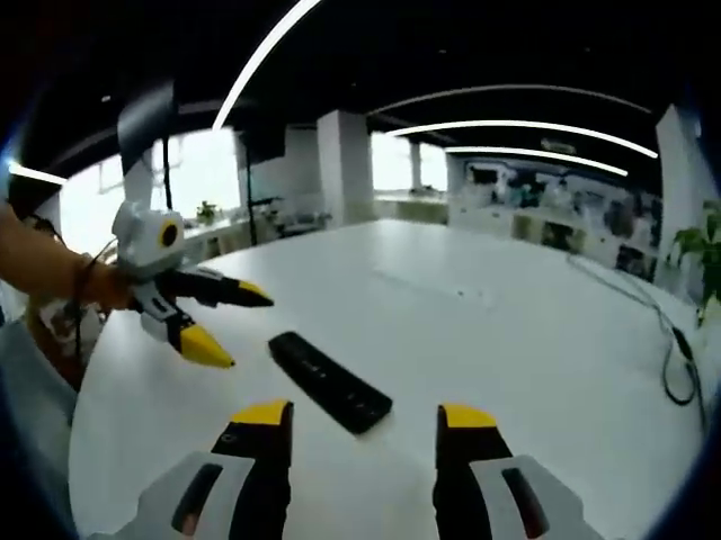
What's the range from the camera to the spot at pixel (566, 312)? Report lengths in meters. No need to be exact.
approximately 0.28 m
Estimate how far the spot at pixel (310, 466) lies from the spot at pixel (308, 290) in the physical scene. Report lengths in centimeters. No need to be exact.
approximately 30 cm
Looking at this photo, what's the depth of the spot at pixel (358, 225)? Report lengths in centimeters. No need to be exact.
approximately 101 cm
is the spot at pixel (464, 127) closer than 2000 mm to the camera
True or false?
false
